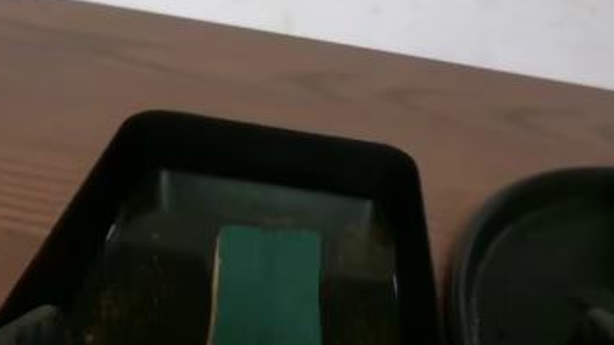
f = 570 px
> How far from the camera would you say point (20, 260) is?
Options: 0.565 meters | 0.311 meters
0.311 meters
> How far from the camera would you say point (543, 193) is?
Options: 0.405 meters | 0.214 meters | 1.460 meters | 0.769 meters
0.405 meters
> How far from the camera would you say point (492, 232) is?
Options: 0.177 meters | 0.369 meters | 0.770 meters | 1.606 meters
0.369 meters
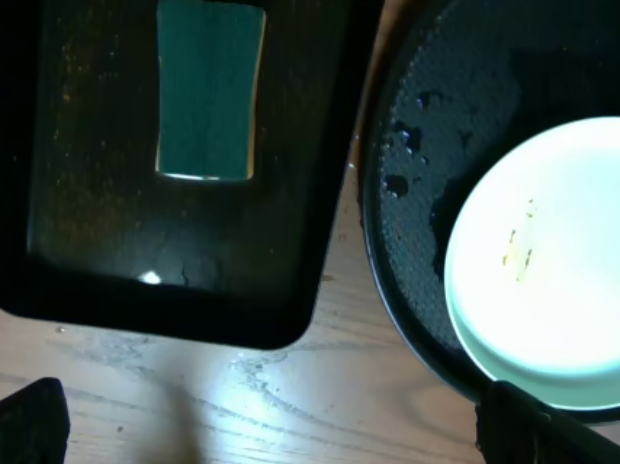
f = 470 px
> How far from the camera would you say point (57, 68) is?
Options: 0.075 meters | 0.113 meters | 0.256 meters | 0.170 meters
0.256 meters
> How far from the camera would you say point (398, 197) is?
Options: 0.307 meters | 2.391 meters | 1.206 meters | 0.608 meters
0.307 meters
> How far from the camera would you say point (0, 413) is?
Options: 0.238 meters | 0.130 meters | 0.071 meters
0.071 meters
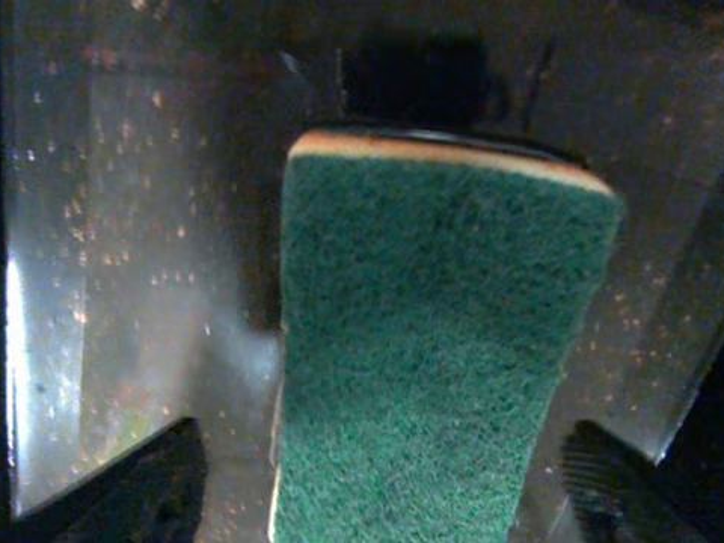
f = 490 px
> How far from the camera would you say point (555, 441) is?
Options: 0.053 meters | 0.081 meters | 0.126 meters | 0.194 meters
0.126 meters
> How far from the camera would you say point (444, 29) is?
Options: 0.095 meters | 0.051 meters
0.095 meters
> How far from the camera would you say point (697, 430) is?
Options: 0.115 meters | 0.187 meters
0.115 meters
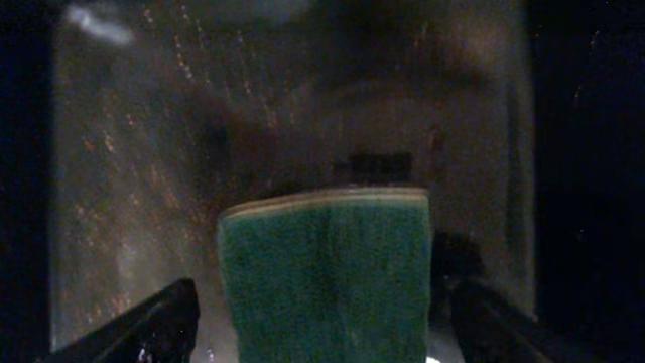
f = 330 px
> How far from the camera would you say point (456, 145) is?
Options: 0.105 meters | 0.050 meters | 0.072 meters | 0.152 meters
0.105 meters
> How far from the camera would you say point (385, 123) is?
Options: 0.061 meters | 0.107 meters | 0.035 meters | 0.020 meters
0.107 meters
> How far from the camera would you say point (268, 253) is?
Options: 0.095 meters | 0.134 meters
0.095 meters
